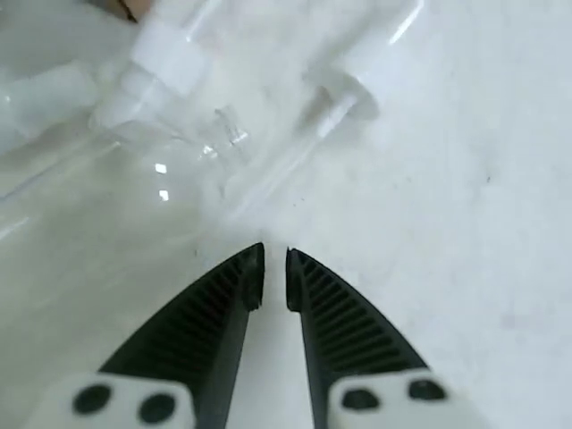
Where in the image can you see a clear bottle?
(89, 197)

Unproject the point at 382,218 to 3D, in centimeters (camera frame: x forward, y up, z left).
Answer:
(15.3, -0.1, -3.3)

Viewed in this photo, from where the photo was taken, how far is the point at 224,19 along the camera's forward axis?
0.531 ft

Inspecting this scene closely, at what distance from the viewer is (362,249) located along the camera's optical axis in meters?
0.151

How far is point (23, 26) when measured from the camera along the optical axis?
0.164m

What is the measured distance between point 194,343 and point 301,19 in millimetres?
131

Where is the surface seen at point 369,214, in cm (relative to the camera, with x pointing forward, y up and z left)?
(15.3, 0.0, -2.8)

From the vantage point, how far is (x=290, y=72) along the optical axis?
15.9 cm

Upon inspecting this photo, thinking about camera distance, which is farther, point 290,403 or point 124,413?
point 290,403

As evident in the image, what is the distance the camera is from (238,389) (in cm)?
14.5

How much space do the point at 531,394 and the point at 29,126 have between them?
0.663 ft

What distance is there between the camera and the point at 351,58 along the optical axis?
0.142 meters

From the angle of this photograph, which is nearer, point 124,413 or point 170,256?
point 124,413

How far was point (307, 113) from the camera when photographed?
15.7 cm

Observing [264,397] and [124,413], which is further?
[264,397]

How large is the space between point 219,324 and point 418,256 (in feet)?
0.275

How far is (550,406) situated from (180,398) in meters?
0.137

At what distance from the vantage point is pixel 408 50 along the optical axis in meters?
0.159
